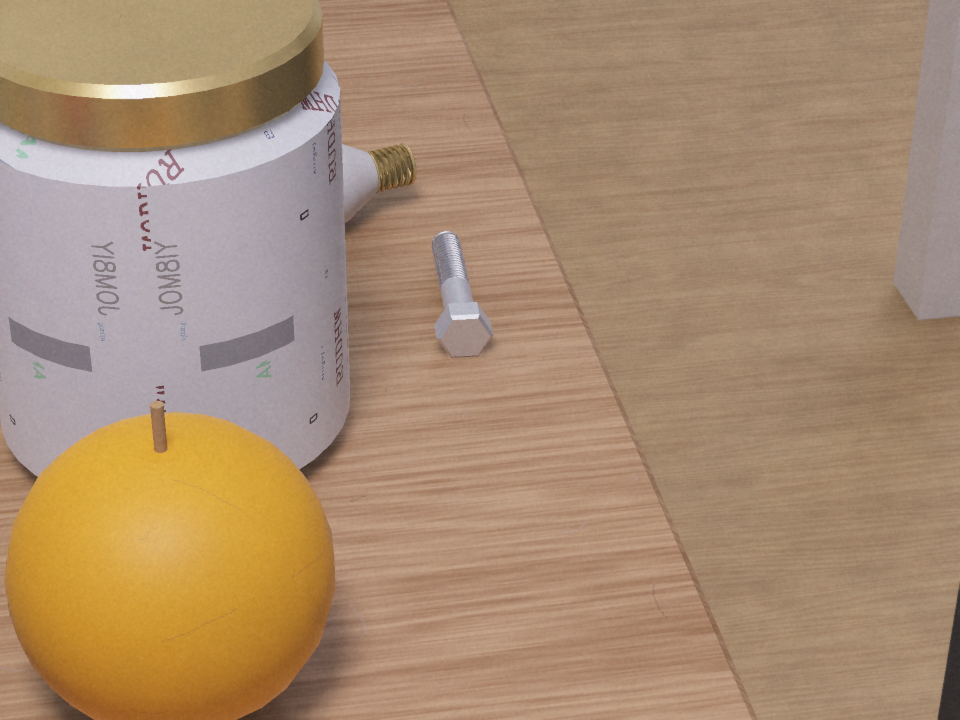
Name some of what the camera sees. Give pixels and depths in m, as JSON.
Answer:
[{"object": "jar", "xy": [170, 221], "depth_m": 0.441}]

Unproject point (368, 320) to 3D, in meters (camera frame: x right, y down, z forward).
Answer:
(-0.029, -0.010, 0.556)

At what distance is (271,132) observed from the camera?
1.468 ft

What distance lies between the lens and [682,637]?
45.2 cm

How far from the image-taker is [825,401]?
2138 millimetres

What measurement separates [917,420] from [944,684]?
105.9 centimetres

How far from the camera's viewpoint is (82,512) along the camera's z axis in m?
0.397

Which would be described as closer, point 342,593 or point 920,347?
point 342,593

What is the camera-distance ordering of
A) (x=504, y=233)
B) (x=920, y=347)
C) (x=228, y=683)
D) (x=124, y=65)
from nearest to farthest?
(x=228, y=683), (x=124, y=65), (x=504, y=233), (x=920, y=347)

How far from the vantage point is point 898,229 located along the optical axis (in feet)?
7.968

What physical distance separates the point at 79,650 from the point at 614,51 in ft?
8.134

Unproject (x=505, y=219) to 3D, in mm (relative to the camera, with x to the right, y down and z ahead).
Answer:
(7, -39, 601)

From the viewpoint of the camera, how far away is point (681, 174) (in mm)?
2536

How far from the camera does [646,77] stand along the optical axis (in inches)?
108.46

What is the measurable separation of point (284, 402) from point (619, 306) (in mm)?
1820

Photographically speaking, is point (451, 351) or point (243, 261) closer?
point (243, 261)

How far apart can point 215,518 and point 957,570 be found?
159.8 cm

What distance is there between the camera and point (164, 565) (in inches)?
15.41
